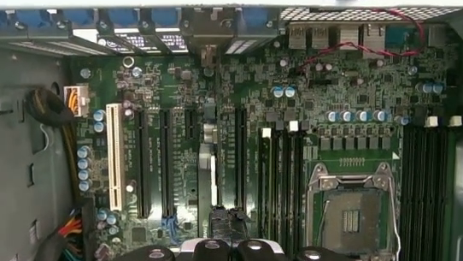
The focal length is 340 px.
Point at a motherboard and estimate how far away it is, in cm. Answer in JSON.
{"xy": [284, 132], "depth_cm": 27.7}
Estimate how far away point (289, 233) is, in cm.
28.6
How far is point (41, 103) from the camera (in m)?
0.21
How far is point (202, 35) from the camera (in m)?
0.16
